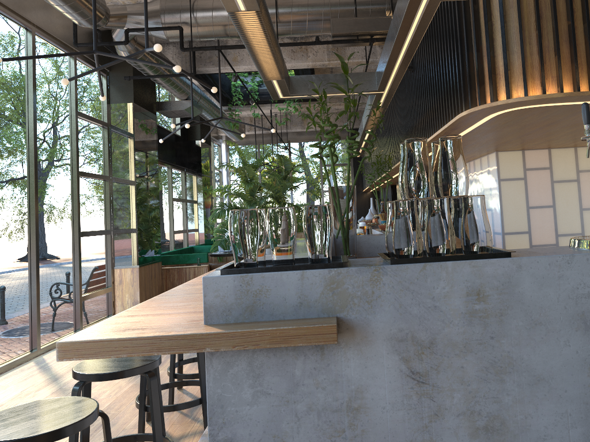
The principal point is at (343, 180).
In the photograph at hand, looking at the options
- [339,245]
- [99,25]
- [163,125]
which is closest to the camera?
[339,245]

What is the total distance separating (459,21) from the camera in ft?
12.3

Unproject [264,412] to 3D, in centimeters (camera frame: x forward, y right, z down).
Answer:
(160, -25, 73)

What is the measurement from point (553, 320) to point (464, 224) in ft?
1.35

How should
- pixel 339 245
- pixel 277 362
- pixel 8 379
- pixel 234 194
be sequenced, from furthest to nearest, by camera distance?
pixel 234 194 → pixel 8 379 → pixel 339 245 → pixel 277 362

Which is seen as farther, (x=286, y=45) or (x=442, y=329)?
(x=286, y=45)

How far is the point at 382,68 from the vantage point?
3490mm

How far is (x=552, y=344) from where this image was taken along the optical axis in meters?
1.64

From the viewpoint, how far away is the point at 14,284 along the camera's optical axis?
5415 millimetres

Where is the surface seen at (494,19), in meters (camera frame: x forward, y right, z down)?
(3.48, 1.02, -1.10)

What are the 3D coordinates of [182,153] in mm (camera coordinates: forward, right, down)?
(11396, -3585, -597)

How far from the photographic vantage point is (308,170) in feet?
53.0

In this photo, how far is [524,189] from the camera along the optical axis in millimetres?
6215

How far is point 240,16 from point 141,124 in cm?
640

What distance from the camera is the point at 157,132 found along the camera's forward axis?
9.78 metres

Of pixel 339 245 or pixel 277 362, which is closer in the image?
pixel 277 362

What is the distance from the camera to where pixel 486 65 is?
11.6 feet

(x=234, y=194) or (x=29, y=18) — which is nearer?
(x=29, y=18)

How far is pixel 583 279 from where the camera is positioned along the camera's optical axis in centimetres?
165

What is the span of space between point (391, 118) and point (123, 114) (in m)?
4.13

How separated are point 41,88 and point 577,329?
6.48 m

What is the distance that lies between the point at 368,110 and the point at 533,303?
3477 millimetres

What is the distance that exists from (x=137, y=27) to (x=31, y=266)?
9.66ft
